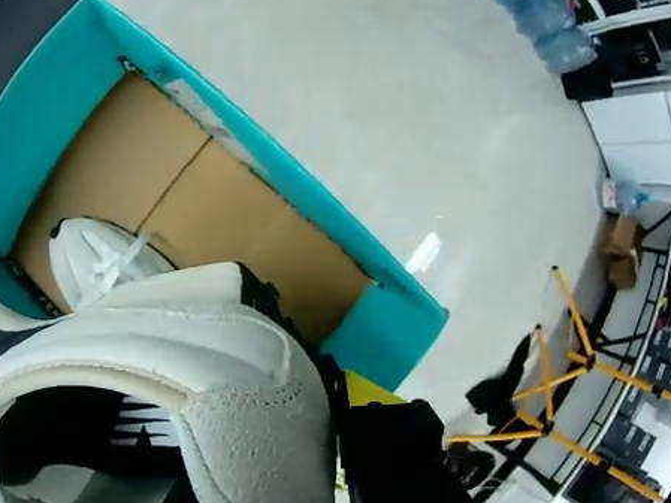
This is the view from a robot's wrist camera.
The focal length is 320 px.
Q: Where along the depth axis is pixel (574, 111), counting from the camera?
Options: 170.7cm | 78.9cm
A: 170.7cm
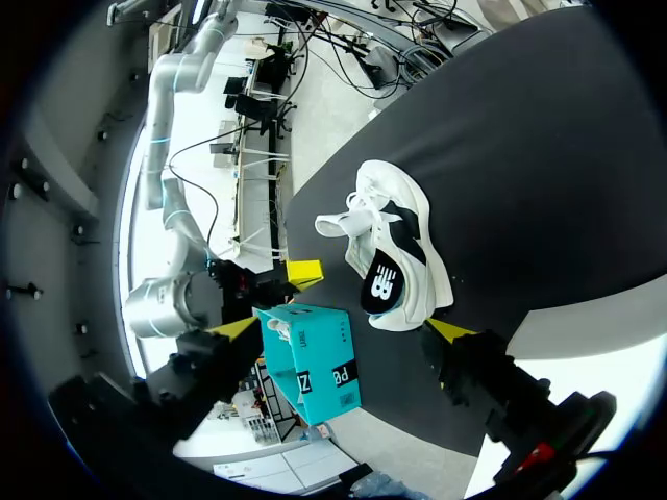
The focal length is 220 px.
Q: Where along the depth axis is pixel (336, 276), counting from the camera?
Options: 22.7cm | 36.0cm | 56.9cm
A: 56.9cm
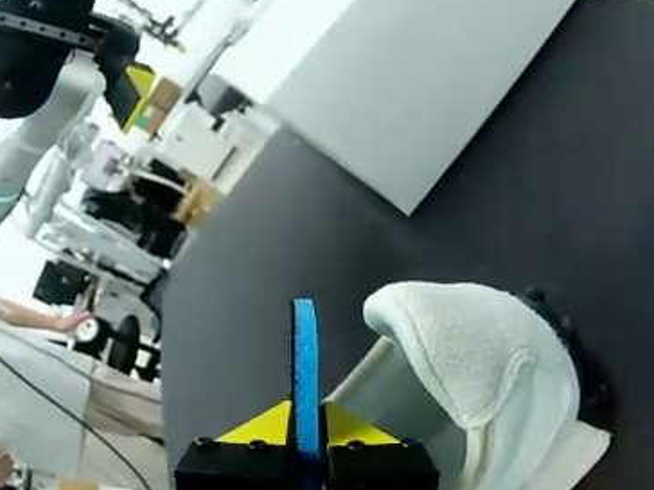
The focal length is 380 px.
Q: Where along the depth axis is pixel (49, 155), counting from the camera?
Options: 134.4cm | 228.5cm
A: 134.4cm
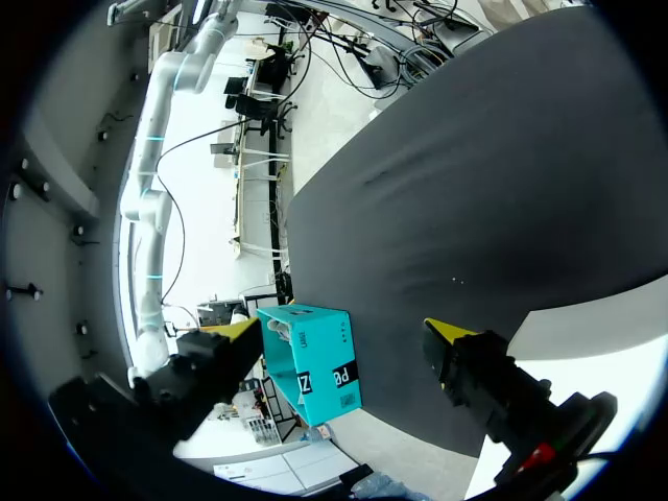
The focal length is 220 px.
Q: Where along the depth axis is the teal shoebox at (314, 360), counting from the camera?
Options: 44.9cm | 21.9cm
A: 44.9cm
